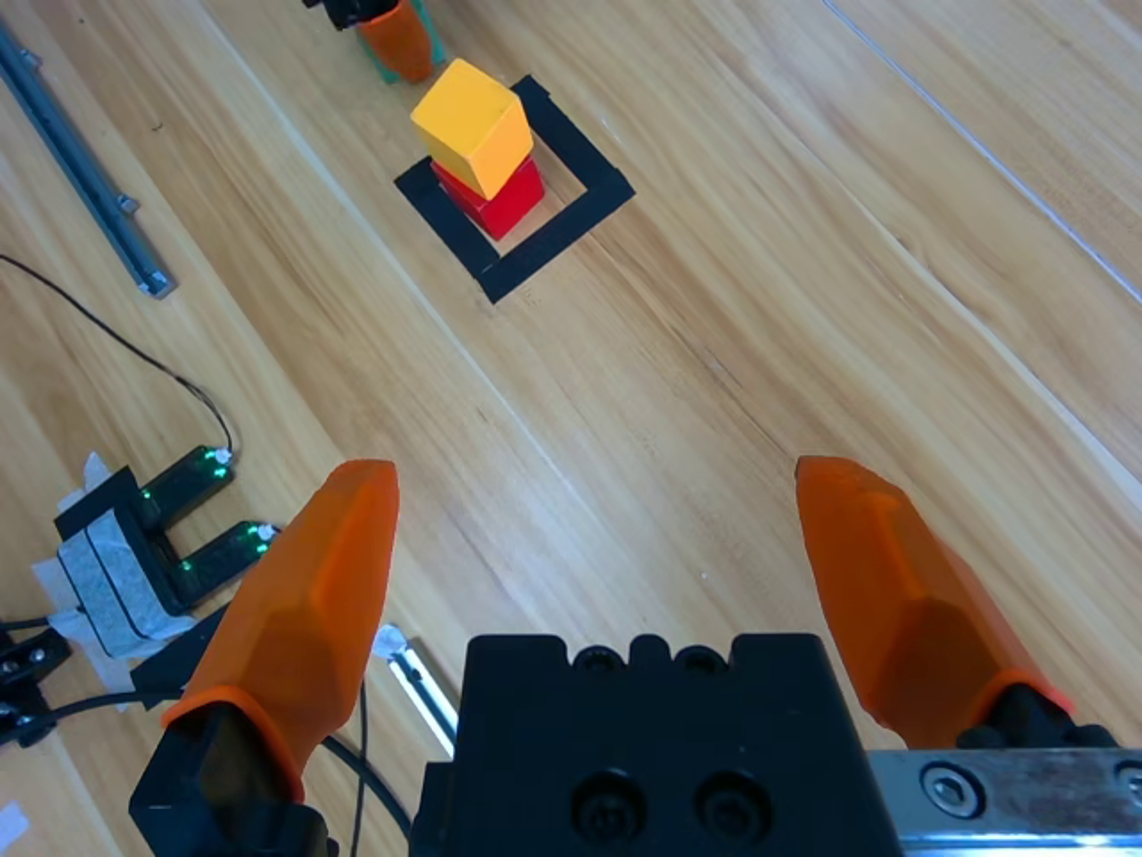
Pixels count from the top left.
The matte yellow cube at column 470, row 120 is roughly 2.2 inches across.
